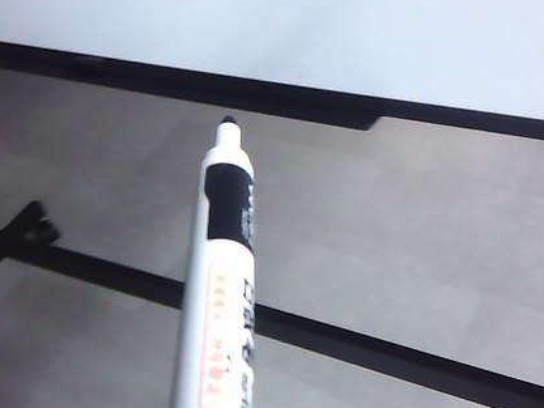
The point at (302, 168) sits 157 centimetres from the camera.
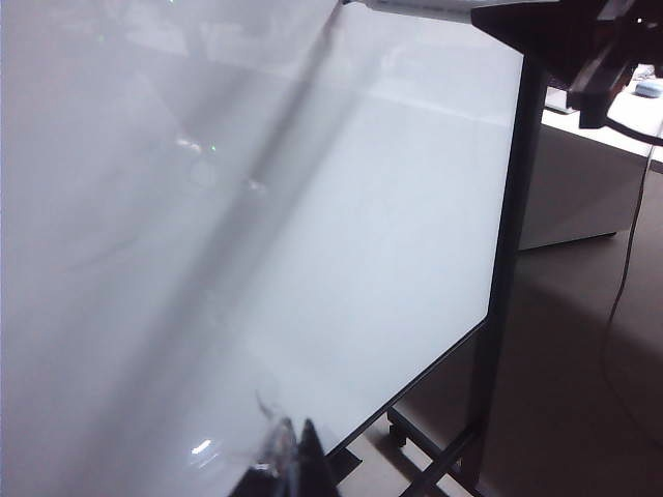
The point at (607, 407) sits 134 centimetres from the camera.
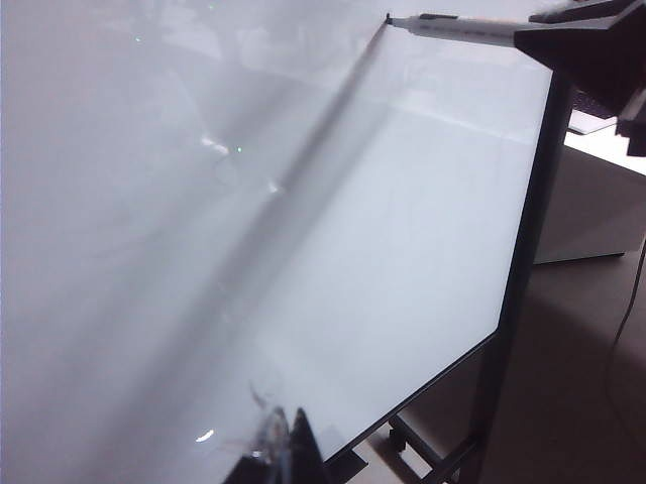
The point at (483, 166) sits 51 centimetres from the camera.
